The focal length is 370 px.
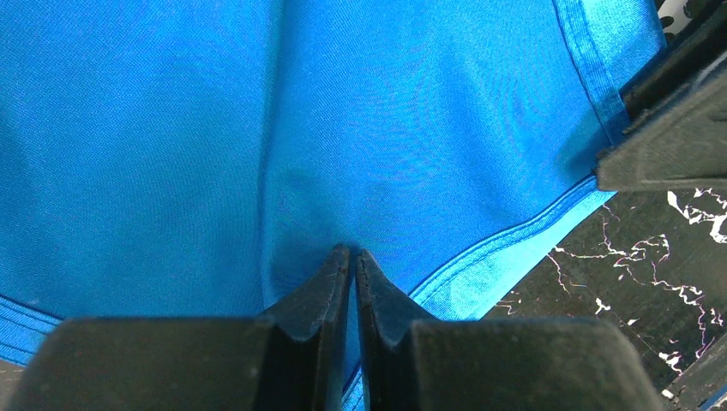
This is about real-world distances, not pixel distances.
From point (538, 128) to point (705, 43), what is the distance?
5.8 cm

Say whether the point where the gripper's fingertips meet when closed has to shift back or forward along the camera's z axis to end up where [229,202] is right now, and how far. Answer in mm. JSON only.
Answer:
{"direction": "back", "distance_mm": 22}

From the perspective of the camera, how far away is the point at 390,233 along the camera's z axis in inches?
5.86

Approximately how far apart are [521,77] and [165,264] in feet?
0.480

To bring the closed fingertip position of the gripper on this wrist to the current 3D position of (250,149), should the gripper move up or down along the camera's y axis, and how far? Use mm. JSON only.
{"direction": "up", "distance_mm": 37}

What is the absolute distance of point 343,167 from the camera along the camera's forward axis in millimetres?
132

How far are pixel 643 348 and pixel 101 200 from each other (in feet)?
1.034

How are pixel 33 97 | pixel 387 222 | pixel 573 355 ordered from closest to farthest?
pixel 573 355 < pixel 33 97 < pixel 387 222

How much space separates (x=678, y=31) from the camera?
0.152 meters

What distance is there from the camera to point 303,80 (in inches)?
4.63

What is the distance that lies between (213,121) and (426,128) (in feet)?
0.240

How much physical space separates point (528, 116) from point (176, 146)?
0.421ft

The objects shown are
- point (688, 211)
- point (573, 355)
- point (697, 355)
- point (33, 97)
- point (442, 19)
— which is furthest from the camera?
point (697, 355)

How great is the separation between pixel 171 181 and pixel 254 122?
0.109 feet

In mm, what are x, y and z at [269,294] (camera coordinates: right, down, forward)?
(-34, 33, 143)

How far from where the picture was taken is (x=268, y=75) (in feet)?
0.378

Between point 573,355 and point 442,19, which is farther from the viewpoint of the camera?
point 442,19

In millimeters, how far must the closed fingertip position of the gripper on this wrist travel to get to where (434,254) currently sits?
37

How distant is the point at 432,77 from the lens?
0.129 meters

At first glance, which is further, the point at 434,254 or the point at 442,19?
the point at 434,254

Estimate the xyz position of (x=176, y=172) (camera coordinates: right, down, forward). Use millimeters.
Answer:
(-58, -12, 119)

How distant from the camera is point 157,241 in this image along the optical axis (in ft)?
0.413

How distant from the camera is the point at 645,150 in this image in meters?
0.123

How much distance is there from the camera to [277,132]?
0.122m

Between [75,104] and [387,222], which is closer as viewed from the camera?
[75,104]

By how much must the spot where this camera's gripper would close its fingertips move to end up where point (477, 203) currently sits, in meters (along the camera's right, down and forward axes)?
(0.052, -0.020, 0.004)

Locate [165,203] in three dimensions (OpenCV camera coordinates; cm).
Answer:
(-6.3, -0.2, 12.2)
